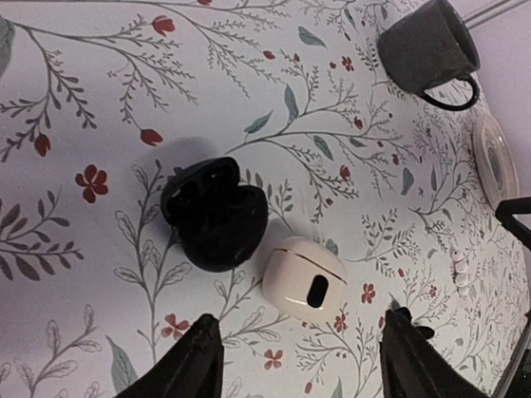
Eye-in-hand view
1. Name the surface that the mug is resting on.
a floral-patterned tablecloth or tabletop
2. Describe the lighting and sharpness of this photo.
The lighting is dim with dark edges, and the image is a little soft and grainy.
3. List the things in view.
A grey mug with a dark handle, a black rounded object with an opening, a pale rounded object with a black oval mark, a pale dish-like item at the right edge, some small dark and pale items, and dark gripper fingers are seen over a floral-patterned surface.
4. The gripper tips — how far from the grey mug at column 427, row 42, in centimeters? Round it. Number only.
29
